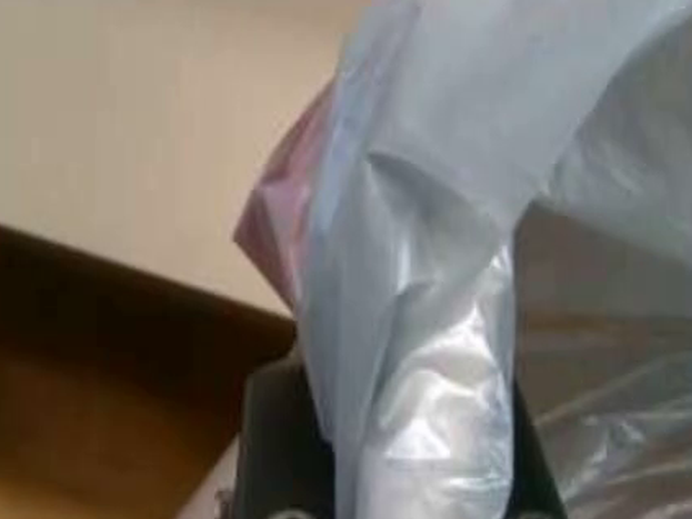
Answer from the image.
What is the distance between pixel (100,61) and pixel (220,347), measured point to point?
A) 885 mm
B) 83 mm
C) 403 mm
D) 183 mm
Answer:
C)
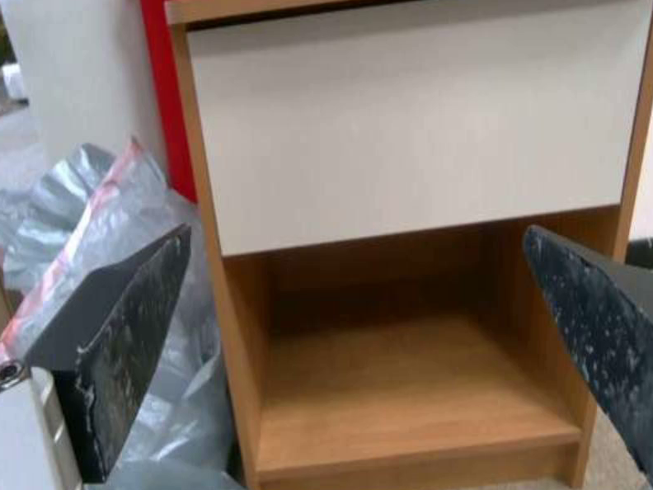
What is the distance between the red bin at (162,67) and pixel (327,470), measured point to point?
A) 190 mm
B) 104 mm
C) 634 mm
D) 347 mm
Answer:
C)
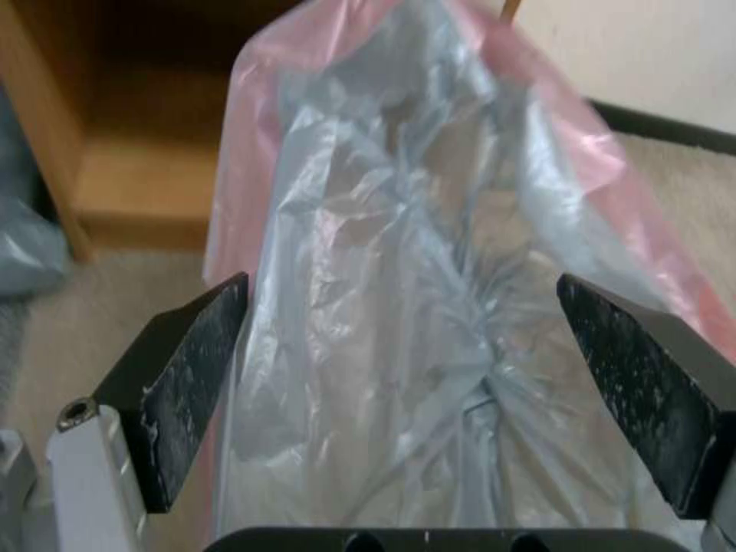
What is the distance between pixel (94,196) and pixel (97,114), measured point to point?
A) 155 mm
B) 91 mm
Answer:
B)
